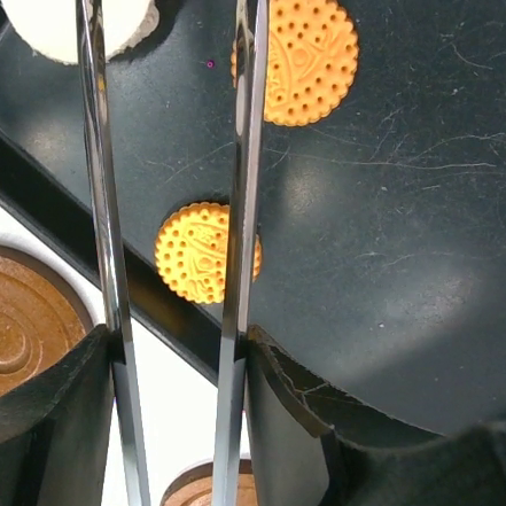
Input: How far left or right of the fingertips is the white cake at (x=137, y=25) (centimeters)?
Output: 1.5cm to the left, approximately.
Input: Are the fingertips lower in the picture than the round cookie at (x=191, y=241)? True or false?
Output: True.
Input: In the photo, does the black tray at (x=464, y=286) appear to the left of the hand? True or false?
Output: False
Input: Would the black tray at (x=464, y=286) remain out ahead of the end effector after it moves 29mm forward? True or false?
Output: True
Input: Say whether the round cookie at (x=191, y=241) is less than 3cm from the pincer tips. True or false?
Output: False
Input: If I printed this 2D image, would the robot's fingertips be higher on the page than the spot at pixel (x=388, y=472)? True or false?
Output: True.
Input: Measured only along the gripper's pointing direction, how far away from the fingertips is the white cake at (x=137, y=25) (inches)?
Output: Around 3.8in forward.
